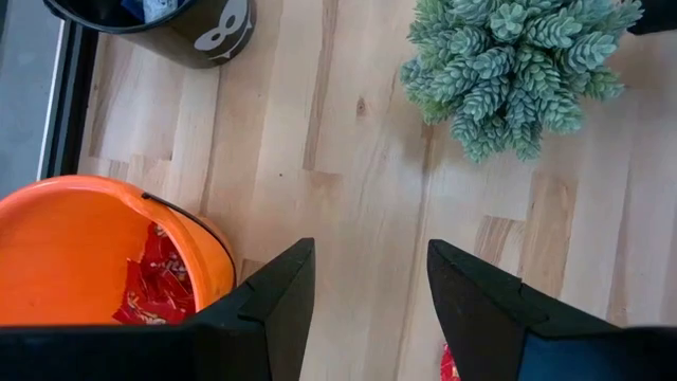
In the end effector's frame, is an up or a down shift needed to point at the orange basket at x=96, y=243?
down
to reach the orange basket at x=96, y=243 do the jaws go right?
no
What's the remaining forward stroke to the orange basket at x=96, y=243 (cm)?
15.2
